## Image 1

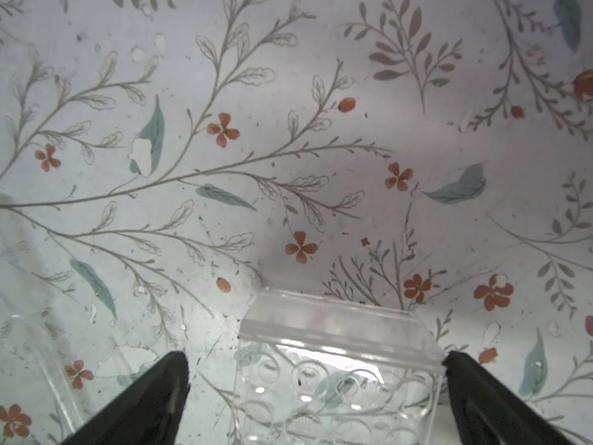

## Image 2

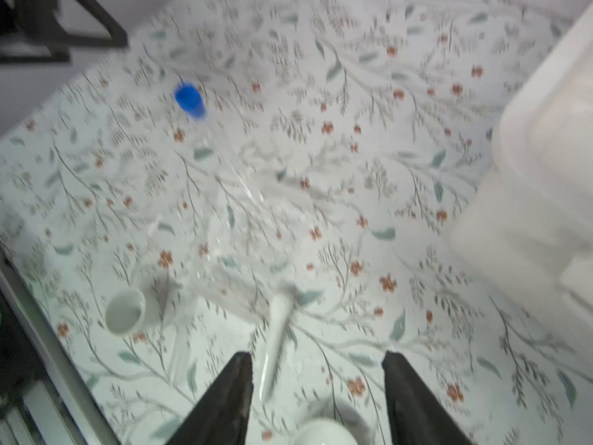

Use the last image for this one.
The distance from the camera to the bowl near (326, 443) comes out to 24.3 centimeters.
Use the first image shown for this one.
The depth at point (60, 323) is 15.0 centimeters.
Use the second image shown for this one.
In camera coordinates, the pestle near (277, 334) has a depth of 27.1 centimeters.
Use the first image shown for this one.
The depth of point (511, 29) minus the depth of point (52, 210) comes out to -3.6 centimeters.
